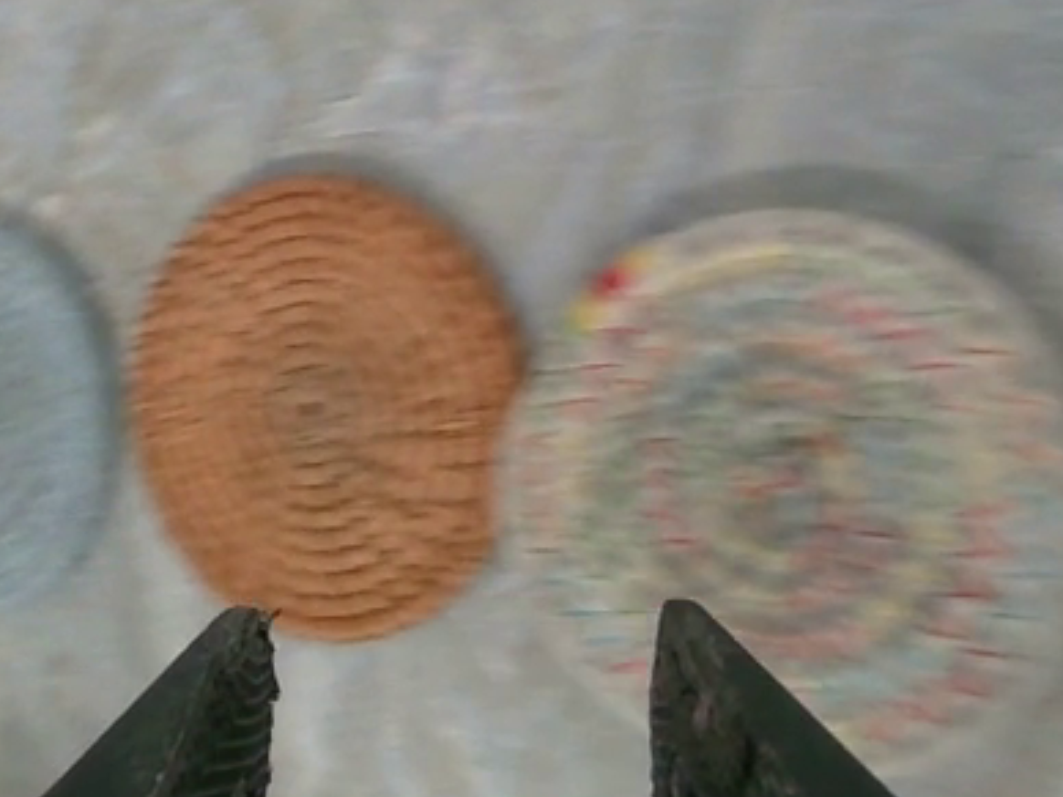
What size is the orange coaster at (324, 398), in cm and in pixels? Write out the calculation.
True size ~ 10.5 cm
Edges: (277, 621), (366, 178)
Size in pixels = sqrt((366 - 277)**2 + (621 - 178)**2) = 452 px
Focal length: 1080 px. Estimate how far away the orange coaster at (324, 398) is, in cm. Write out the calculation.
Distance = focal length * true size / size in pixels = 1080 * 10.5 / 452 = 25.1 cm
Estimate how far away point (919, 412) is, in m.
0.187
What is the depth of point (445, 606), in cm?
23.6
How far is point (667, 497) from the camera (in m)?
0.207
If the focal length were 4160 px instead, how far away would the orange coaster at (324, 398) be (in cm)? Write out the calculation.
Distance = focal length * true size / size in pixels = 4160 * 10.5 / 452 = 96.6 cm
